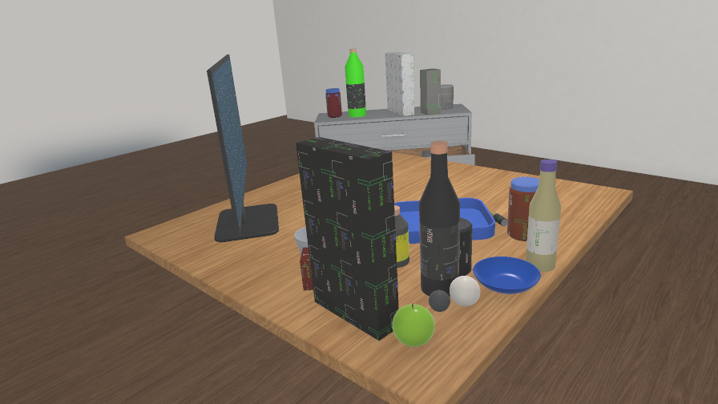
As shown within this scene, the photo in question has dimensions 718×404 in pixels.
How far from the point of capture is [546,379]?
1.52 m

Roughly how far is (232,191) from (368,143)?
1273 millimetres

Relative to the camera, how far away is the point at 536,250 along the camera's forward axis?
0.96 meters

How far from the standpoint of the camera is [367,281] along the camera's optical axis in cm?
77.1

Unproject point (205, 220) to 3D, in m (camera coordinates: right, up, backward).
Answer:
(-0.451, -0.053, -1.365)

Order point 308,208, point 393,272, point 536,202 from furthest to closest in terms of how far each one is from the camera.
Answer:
point 536,202 → point 308,208 → point 393,272

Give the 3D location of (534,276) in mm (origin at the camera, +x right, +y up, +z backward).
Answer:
(348, -147, -920)

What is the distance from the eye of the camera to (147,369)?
5.563 ft

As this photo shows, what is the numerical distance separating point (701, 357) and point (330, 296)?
1.43 m

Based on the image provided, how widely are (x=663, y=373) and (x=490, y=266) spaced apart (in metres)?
0.99

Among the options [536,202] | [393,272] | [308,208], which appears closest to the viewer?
[393,272]

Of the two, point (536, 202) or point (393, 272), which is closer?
point (393, 272)

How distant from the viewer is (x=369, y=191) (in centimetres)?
69.9

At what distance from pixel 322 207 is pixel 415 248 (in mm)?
376

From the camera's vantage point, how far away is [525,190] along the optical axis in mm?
1057

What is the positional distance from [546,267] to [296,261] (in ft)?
1.80

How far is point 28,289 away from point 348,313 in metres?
2.20

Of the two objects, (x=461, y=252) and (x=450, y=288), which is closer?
(x=450, y=288)

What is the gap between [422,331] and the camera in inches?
29.39

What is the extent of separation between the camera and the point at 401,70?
2.10 meters

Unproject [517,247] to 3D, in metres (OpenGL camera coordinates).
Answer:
(0.367, -0.105, -1.079)

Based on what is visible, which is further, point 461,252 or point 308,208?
point 461,252

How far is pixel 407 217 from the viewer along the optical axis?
4.179ft
